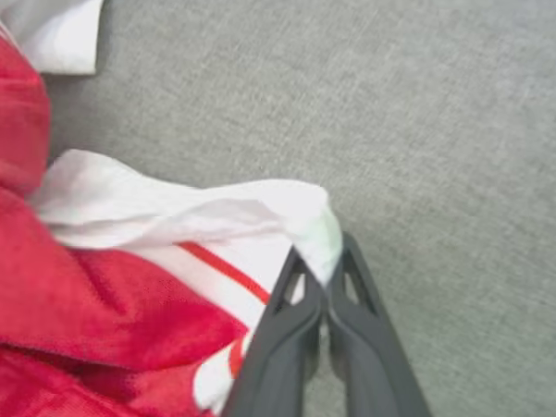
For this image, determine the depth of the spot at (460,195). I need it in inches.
about 6.1 inches
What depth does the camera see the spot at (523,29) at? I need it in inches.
about 6.7 inches
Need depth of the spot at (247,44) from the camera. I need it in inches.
about 7.3 inches
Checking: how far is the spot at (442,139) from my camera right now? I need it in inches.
about 6.4 inches
